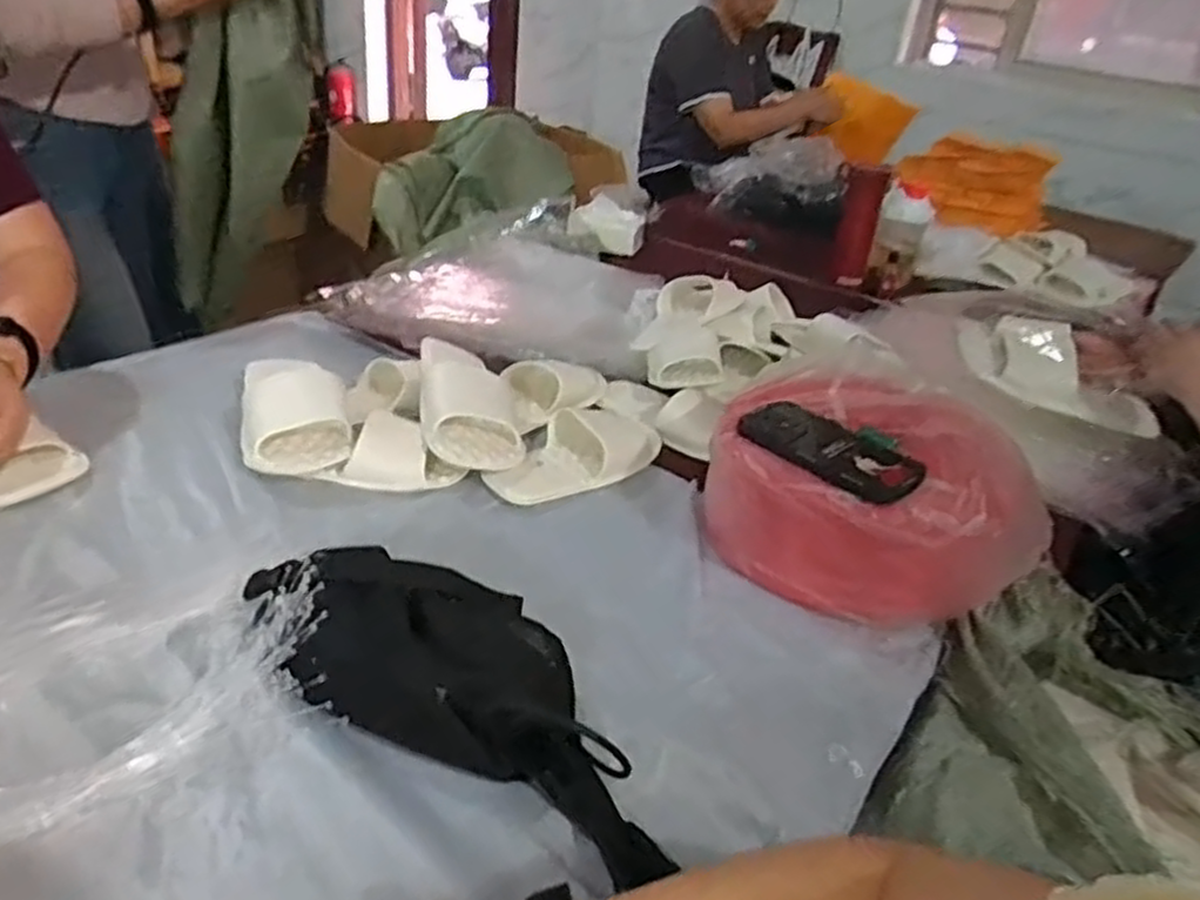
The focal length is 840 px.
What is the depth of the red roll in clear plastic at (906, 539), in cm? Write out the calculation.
Edges: (702, 515), (1050, 515)
Physical size: about 33.8 cm
Size in pixels = 1050 - 702 = 348 px
Depth = focal length * physical size / size in pixels = 840 * 33.8 / 348 = 81.6 cm
